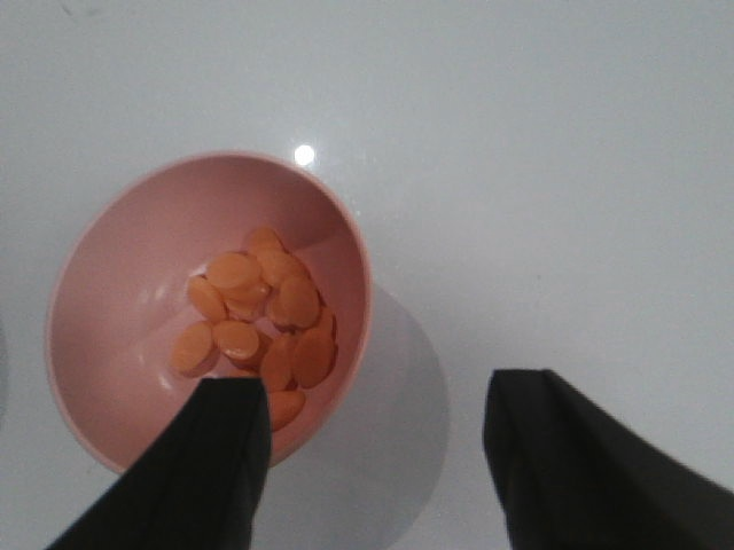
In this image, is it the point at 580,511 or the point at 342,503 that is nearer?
the point at 580,511

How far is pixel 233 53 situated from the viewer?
1.093 feet

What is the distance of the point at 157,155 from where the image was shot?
1.047 feet

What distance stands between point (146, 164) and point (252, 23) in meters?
0.105

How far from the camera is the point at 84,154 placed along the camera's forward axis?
33.0 centimetres

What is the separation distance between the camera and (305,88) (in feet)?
1.033

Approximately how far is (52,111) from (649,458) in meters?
0.371

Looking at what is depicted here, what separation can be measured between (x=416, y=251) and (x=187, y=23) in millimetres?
208

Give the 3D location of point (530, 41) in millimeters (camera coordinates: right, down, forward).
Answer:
(87, -115, 298)

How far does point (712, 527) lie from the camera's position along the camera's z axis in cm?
6.2

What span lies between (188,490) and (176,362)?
197 millimetres

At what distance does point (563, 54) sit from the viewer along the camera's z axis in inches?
11.49

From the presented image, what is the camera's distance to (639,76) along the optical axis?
11.02 inches

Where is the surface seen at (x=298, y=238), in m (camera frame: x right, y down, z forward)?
(-0.029, -0.010, 0.255)

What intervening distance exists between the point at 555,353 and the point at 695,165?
0.359ft

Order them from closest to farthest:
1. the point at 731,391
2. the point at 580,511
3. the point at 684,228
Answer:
the point at 580,511 < the point at 731,391 < the point at 684,228

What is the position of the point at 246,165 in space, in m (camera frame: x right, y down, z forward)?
(-0.050, -0.041, 0.241)

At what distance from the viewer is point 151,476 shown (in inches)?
3.08

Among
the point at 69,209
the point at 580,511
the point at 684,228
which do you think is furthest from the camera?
the point at 69,209

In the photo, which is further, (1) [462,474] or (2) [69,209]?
(2) [69,209]

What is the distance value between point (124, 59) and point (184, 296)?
0.174m

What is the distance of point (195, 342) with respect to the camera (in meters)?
0.262

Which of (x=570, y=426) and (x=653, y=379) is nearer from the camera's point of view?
(x=570, y=426)
